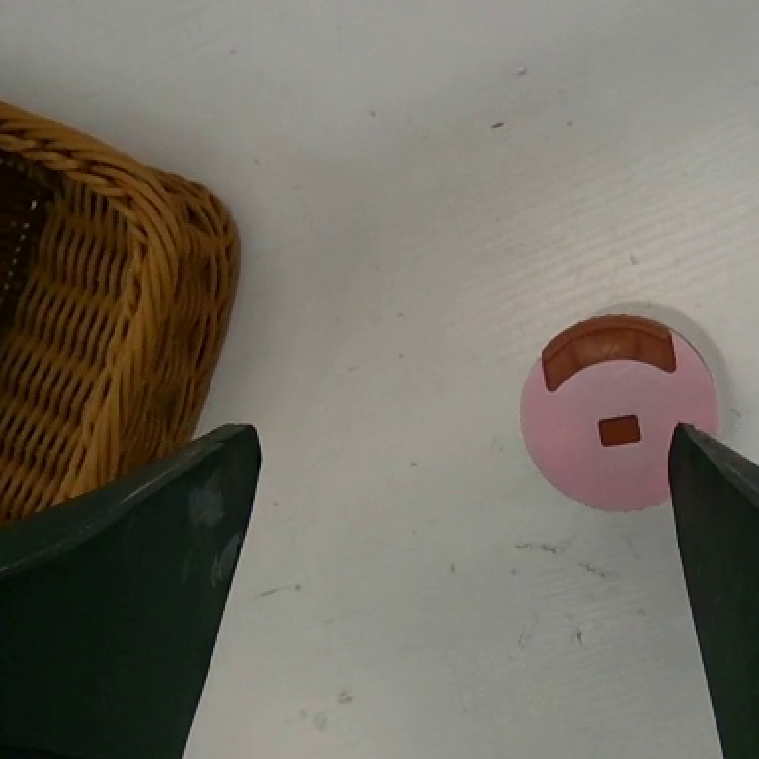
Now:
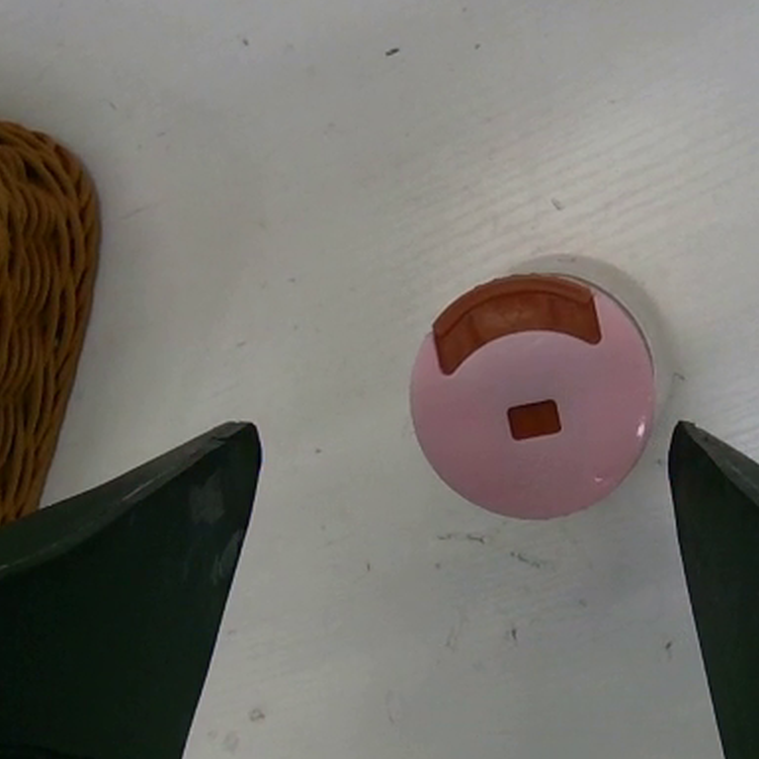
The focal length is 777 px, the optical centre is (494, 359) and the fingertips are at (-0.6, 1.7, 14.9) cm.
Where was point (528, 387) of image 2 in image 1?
[616, 404]
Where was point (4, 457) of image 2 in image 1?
[150, 453]
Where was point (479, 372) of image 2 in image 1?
[577, 390]
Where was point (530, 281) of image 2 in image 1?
[620, 320]
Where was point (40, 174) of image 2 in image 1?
[198, 218]
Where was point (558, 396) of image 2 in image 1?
[640, 412]
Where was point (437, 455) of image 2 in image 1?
[540, 456]
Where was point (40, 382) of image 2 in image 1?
[183, 392]
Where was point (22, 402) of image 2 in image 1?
[167, 408]
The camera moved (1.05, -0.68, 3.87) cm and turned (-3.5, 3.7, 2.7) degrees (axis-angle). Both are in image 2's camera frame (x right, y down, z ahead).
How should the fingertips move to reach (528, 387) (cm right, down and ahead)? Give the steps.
Same point in image 1: (616, 404)
Lens distortion: small
With the camera's turn undone = (616, 404) rotated by (3.5, -3.7, -2.7) degrees = (566, 352)
Disparity in x = 566 − 528 = 38 px
Pixels from centre = 566 − 494 = 72 px
Depth = (focal length × move right − pixels from centre × move ahead) ÷ disparity = (777 × 1.05 − 72 × 3.87) ÷ 38 = (815.85 − 278.64) ÷ 38 = 537.21 ÷ 38 = 14.1 cm
Right of the camera = (x − centre x) × depth ÷ focal length = (528 − 494) × 14.1 ÷ 777 = 0.6 cm
Down from the camera = (y − centre y) × depth ÷ focal length = (387 − 359) × 14.1 ÷ 777 = 0.5 cm
Offset = (right, down, depth) − fingertips = (0.6, 0.5, 14.1) − (-0.6, 1.7, 14.9) = (1.2, -1.2, -0.8) cm
Would the fingertips close on that exact spot? maybe
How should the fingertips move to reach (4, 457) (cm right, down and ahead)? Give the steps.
Same point in image 1: (150, 453)
Lens distortion: small
With the camera's turn undone = (150, 453) rotated by (3.5, -3.7, -2.7) degrees = (94, 425)
Disparity in x = 94 − 4 = 90 px
Pixels from centre = 94 − 494 = -400 px
Depth = (focal length × move right − pixels from centre × move ahead) ÷ disparity = (777 × 1.05 − (-400) × 3.87) ÷ 90 = (815.85 − (-1548)) ÷ 90 = 2363.85 ÷ 90 = 26.3 cm
Right of the camera ≈ -16.8 cm
Down from the camera ≈ 3.4 cm
Offset = (right, down, depth) − fingertips = (-16.8, 3.4, 26.3) − (-0.6, 1.7, 14.9) = (-16.2, 1.7, 11.4) cm
Would the fingertips close on that exact spot? no
